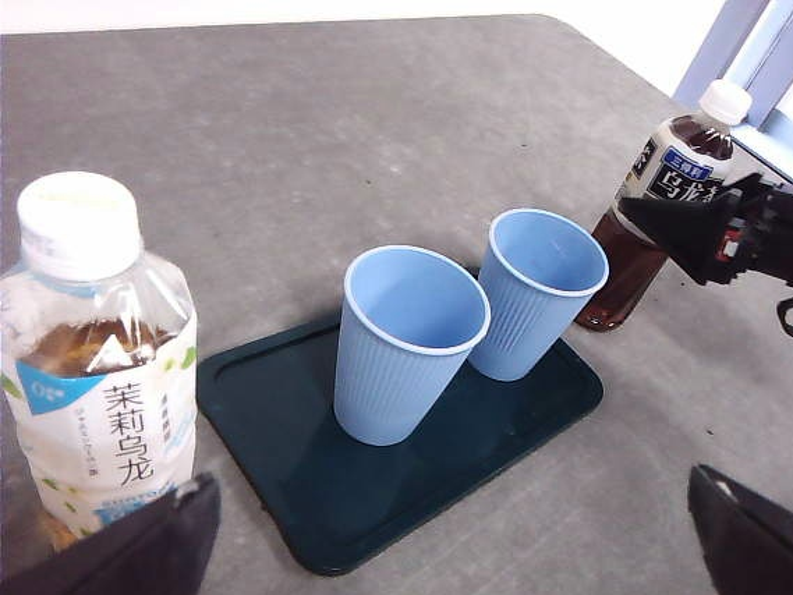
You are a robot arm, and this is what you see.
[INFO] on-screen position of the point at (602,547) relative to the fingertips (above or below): below
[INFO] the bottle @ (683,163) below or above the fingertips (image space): above
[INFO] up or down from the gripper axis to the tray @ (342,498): down
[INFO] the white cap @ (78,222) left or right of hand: left
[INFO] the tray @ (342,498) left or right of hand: left
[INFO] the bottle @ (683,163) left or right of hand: right
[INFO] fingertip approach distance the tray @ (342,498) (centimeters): 21.3
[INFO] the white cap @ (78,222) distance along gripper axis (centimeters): 7.3
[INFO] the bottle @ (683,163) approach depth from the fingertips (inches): 13.8
